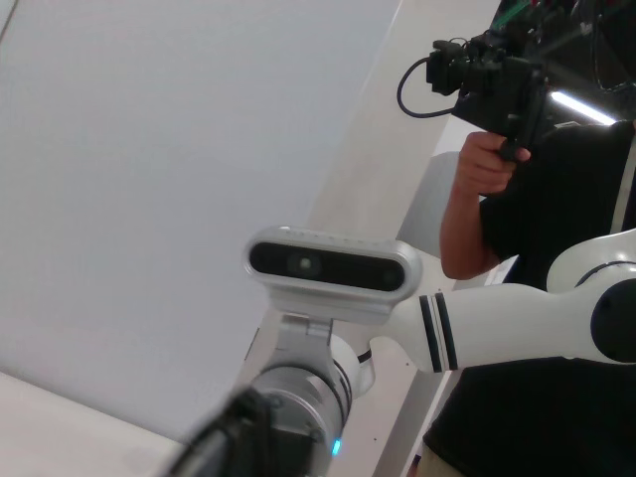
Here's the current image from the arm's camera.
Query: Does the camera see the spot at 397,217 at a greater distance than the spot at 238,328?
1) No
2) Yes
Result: 2
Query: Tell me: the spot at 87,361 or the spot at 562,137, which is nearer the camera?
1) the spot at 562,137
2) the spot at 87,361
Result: 2
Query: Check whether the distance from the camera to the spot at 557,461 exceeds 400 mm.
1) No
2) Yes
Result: 2
